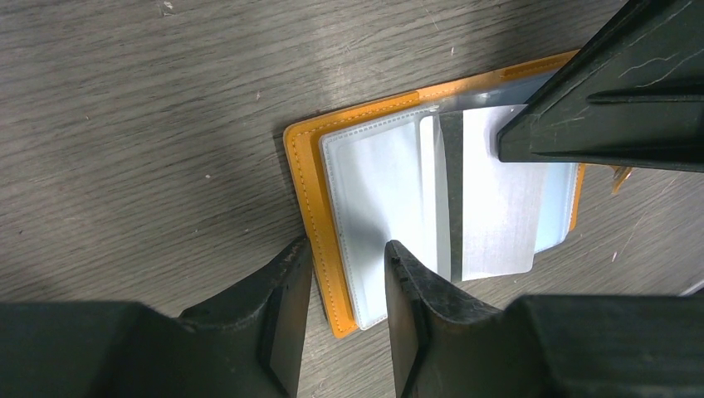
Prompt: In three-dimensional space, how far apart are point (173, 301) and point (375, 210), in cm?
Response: 8.7 cm or so.

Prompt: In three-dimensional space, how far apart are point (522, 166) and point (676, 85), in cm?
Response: 5.7 cm or so.

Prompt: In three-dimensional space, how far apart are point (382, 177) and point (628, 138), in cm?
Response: 9.0 cm or so.

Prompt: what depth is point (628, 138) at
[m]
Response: The camera is 0.126 m from point (628, 138).

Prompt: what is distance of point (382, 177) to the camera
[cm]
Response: I'd estimate 14.7 cm.

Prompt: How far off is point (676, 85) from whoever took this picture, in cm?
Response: I'd say 11.4 cm.

